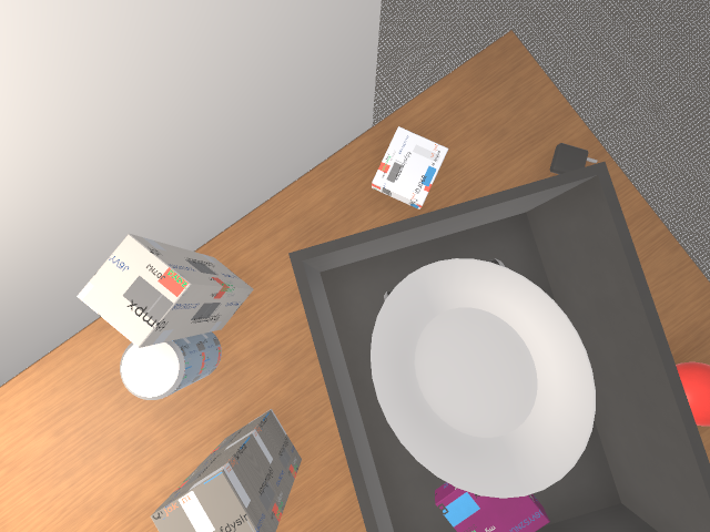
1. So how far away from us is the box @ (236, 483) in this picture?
Estimated at 0.354 meters.
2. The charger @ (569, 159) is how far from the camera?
The depth is 0.542 meters.
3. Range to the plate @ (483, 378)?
Its depth is about 0.403 meters.
